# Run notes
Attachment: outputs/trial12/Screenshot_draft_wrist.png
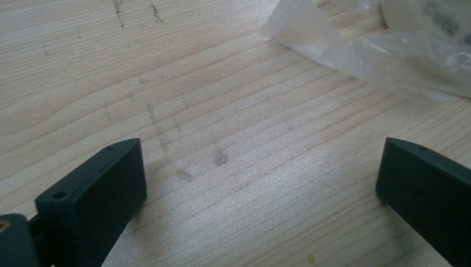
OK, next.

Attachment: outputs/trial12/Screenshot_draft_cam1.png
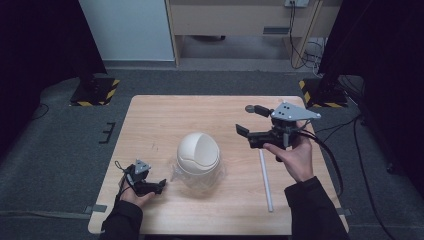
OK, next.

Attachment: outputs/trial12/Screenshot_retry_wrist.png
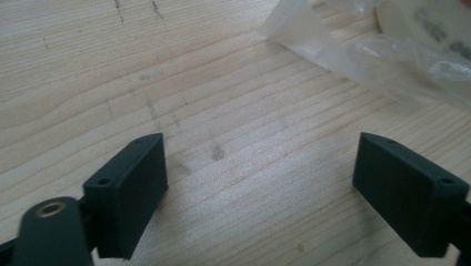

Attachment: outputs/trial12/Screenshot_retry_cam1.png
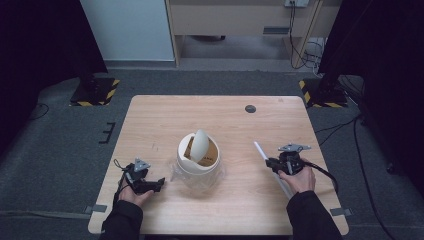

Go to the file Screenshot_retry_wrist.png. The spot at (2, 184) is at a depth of 4 inches.
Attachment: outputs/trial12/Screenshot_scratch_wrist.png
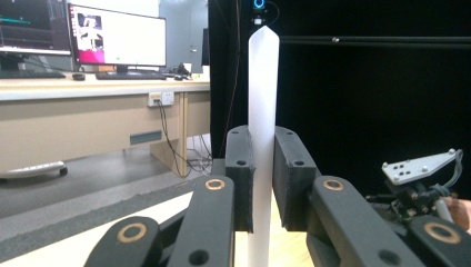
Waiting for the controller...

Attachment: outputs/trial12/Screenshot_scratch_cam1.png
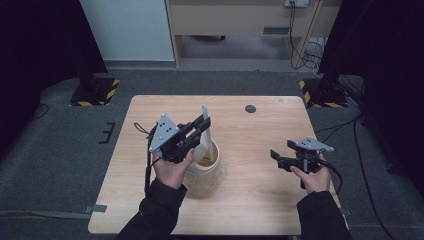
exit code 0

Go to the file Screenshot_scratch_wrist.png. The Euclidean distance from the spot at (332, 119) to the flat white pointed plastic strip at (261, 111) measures 49 inches.
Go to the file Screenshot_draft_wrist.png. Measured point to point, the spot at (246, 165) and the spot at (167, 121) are 2 inches apart.
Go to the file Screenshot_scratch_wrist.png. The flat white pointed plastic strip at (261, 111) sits 4 inches from the camera.
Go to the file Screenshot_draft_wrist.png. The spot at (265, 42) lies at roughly 6 inches from the camera.
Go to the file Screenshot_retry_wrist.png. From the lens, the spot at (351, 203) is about 5 inches away.
